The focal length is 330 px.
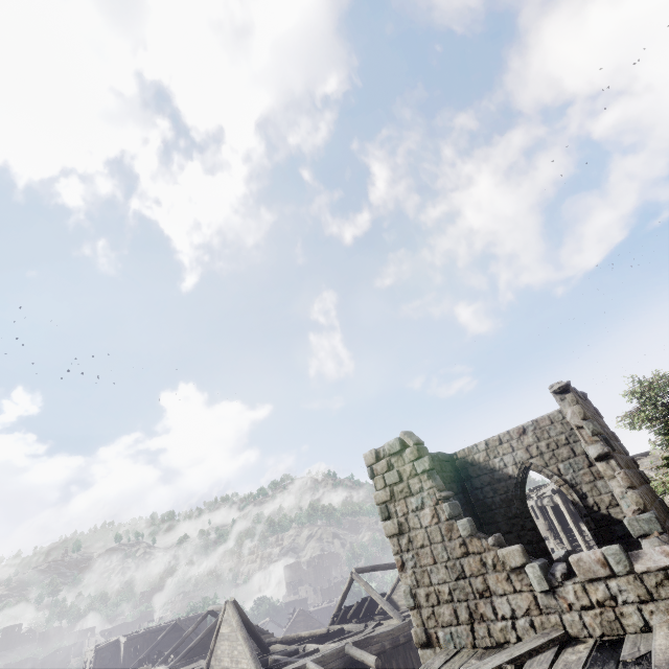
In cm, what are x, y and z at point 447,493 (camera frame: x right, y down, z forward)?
(305, 429, 901)

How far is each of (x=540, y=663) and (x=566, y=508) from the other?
63.3 ft

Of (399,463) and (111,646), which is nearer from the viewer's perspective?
(399,463)

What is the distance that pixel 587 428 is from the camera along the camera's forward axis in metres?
8.46

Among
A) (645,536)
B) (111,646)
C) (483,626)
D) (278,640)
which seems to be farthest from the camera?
(111,646)

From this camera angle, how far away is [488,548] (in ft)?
26.0

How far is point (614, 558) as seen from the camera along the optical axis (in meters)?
6.42

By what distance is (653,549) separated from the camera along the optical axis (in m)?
6.24

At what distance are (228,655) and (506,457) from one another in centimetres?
1879

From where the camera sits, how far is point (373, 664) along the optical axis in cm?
1569

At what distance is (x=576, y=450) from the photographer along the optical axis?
38.3ft

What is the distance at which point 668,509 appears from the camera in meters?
9.84

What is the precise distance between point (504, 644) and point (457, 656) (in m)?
1.08

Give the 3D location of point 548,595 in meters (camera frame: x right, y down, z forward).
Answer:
(4.45, 5.43, 6.97)

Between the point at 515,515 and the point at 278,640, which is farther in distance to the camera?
the point at 278,640

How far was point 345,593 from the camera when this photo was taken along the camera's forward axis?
24875mm

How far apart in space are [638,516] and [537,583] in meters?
2.47

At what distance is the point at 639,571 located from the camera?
20.2ft

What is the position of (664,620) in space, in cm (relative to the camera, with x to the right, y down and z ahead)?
(574, 497, 582)

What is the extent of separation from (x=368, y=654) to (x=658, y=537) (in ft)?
51.9

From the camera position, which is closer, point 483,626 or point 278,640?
point 483,626

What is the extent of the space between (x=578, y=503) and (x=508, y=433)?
9.81 ft

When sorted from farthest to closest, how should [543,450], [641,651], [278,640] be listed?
[278,640] > [543,450] > [641,651]
